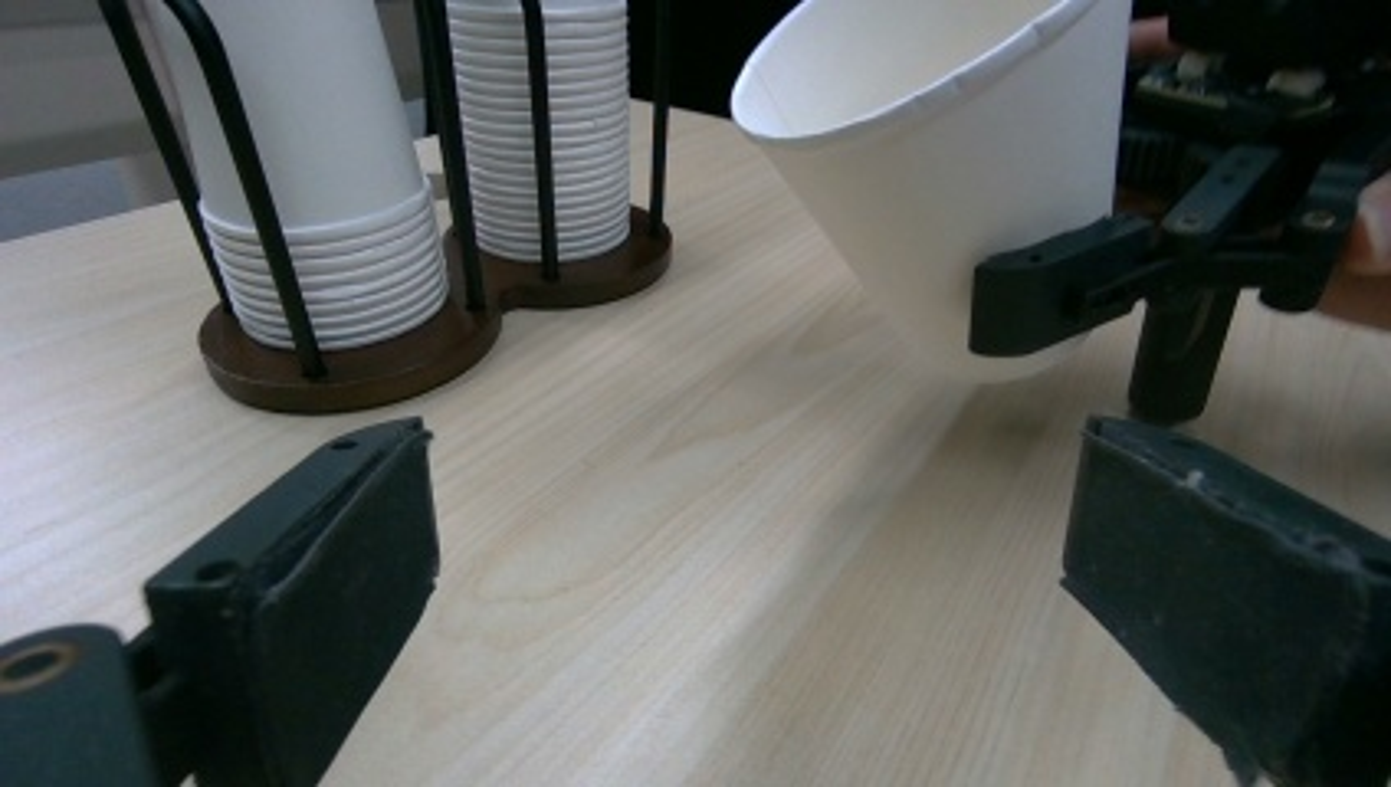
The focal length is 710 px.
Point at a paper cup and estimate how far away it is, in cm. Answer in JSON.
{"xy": [930, 106], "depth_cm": 12.4}
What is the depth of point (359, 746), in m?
0.148
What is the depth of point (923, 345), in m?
0.183
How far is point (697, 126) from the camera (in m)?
0.553
